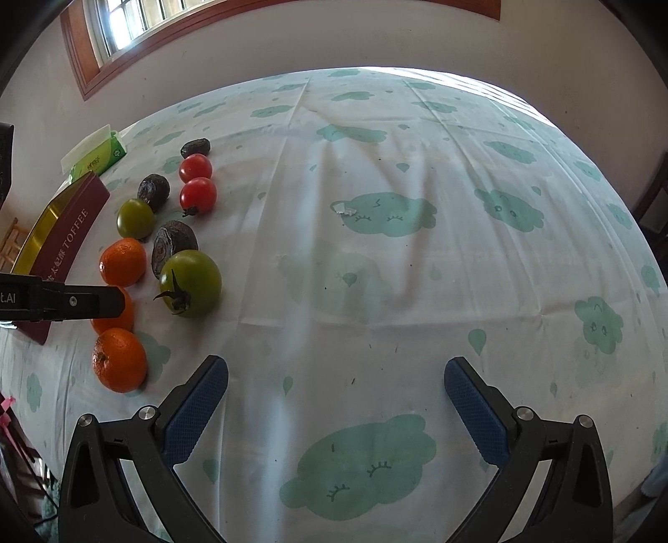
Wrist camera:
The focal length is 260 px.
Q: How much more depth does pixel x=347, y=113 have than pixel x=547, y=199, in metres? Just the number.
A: 0.095
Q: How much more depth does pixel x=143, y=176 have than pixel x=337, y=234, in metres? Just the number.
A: 0.091
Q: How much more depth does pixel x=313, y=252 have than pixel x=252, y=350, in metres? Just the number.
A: 0.029
